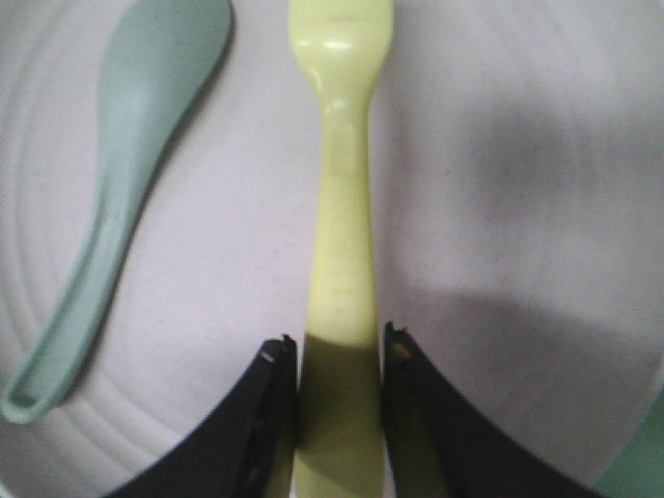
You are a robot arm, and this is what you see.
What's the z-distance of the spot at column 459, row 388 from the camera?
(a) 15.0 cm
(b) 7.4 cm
a
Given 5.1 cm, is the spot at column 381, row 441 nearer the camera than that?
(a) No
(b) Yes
a
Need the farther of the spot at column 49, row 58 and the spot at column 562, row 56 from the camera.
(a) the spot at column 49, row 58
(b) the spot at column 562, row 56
a
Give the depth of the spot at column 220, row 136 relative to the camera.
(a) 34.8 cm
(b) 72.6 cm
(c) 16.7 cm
c
